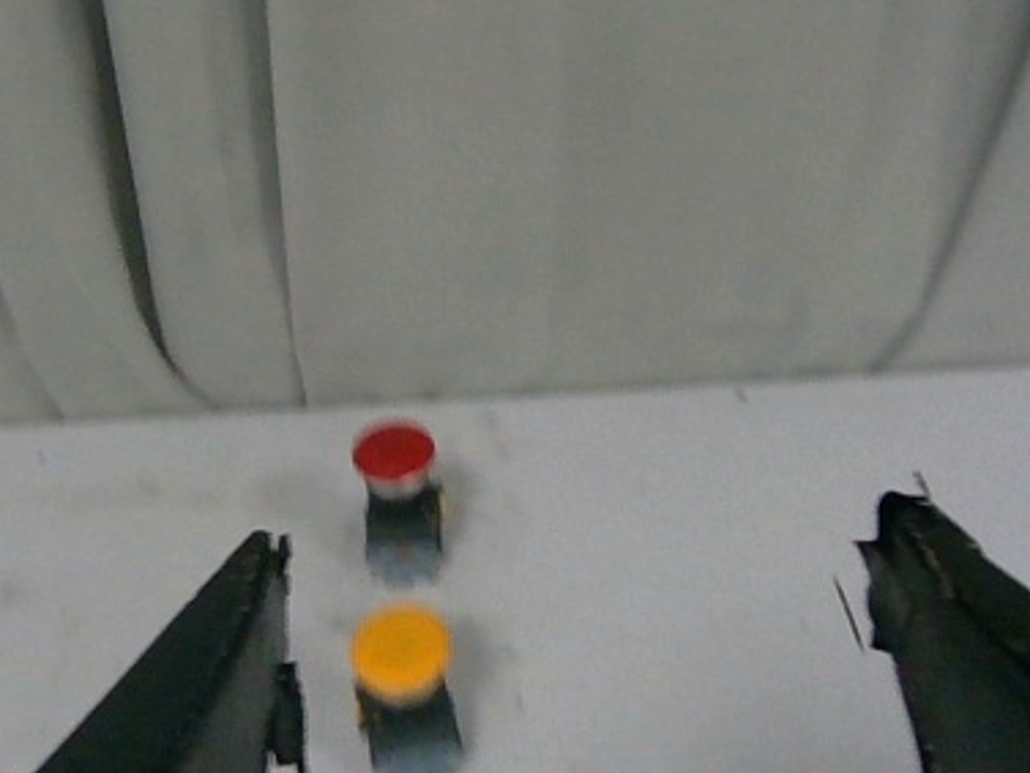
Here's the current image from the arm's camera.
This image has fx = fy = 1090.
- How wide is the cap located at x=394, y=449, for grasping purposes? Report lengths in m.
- Approximately 0.040 metres
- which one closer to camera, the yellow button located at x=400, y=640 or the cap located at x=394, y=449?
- The yellow button
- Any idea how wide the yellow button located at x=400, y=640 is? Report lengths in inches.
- Approximately 1.5 inches
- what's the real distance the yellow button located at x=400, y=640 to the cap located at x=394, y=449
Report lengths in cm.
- Approximately 12.9 centimetres
